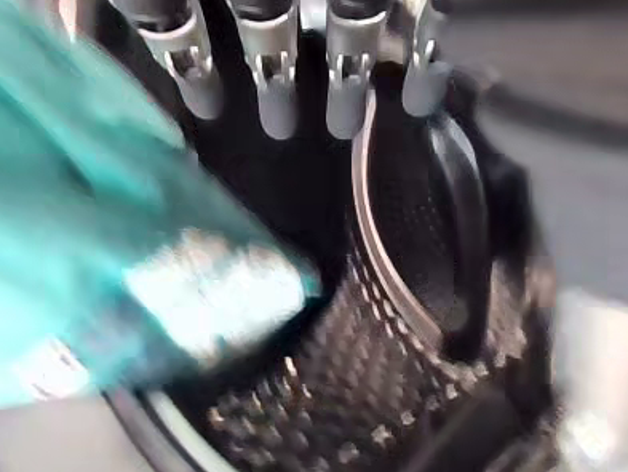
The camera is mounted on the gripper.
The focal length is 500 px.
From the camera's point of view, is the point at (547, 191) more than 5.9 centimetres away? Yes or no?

Yes

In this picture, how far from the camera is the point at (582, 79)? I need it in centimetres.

5.9 centimetres

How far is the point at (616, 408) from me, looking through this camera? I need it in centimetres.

11.1 centimetres

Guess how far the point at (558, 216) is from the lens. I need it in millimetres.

79 millimetres

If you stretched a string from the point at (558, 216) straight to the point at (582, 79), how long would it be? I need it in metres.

0.026 metres

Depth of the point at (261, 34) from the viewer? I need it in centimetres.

13.5 centimetres

